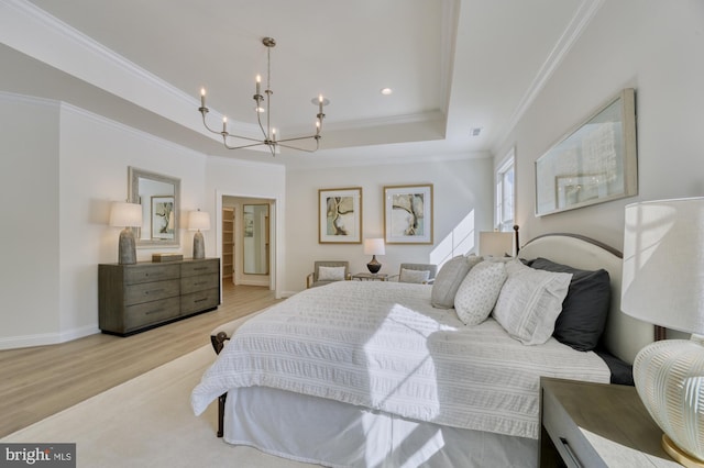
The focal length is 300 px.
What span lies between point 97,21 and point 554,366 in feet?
12.8

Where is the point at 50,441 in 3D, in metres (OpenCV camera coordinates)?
(-1.77, 1.22, 1.75)

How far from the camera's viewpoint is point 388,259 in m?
5.18

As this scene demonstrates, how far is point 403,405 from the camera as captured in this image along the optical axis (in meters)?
1.41

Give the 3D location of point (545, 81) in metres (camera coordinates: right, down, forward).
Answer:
(1.57, -1.24, 2.42)

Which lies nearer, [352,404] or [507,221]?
[352,404]

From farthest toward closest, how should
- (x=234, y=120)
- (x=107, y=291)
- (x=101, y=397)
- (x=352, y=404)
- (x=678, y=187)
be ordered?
(x=234, y=120) → (x=107, y=291) → (x=101, y=397) → (x=352, y=404) → (x=678, y=187)

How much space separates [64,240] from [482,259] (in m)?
4.36

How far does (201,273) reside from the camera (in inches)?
178

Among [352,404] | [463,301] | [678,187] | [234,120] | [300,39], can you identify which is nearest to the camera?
[678,187]

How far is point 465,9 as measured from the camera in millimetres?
1772

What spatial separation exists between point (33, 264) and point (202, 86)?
2.65m

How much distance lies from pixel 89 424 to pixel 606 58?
3730 millimetres

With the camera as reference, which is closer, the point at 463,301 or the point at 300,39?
the point at 463,301

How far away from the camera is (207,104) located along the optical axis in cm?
395

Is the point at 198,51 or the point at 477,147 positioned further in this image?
the point at 477,147

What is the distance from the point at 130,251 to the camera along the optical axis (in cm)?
366

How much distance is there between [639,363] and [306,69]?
3.32 meters

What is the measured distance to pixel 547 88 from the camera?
240 centimetres

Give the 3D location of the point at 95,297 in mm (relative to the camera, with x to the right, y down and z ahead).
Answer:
(-3112, 766, 3611)

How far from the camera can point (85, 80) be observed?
8.89 feet

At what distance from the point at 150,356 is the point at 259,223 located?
486 centimetres

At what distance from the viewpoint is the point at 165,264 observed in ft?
13.0
